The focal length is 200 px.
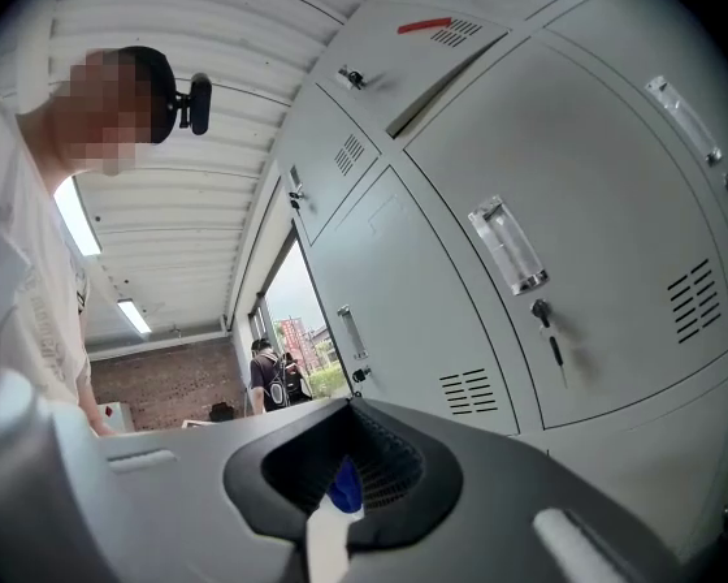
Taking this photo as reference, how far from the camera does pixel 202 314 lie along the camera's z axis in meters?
3.262

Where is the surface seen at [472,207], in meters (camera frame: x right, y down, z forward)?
(0.131, -0.101, 0.215)

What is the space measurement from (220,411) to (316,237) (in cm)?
472.4

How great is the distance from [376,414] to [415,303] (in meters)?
0.214

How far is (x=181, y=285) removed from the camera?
230.3 cm

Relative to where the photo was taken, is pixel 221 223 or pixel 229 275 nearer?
pixel 221 223

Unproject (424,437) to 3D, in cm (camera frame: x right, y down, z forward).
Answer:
(2.5, 5.7, 6.4)

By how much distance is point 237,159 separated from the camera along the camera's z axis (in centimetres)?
133.9

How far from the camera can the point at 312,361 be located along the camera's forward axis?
7.056ft

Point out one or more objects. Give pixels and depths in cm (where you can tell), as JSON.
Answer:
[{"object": "backpack", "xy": [271, 375]}, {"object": "brick wall", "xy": [178, 383], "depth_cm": 286.7}]

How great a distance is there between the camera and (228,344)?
3831 mm

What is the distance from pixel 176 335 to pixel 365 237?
4.733 meters

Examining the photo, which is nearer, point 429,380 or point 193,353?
point 429,380

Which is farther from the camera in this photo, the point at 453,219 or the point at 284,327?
the point at 284,327

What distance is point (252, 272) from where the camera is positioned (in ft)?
8.314

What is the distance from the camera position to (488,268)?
210mm

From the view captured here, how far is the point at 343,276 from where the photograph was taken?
0.386 meters

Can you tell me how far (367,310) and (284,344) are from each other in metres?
2.735
